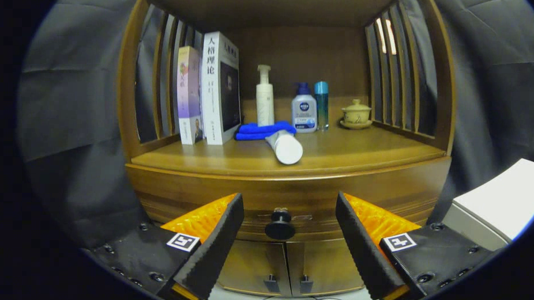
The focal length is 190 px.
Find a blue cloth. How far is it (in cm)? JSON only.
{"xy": [252, 132], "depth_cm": 40.9}
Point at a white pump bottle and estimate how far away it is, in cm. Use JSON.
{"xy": [264, 89], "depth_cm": 46.4}
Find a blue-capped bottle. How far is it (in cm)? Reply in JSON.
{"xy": [303, 102], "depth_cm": 45.7}
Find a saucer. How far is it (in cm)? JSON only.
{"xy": [365, 125], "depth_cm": 47.1}
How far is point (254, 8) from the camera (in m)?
0.402
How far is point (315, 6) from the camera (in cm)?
40.6
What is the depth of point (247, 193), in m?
0.223
